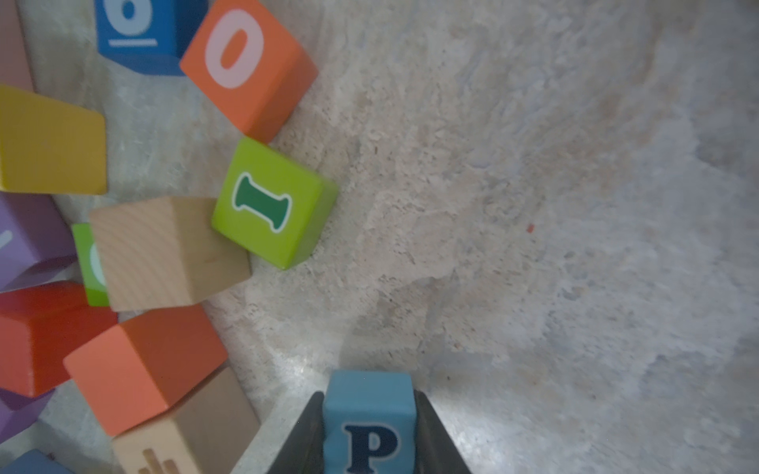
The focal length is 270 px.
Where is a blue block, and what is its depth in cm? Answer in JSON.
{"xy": [370, 407], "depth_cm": 7.5}
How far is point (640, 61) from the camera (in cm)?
7.1
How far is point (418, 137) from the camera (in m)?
0.083
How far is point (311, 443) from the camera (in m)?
0.070
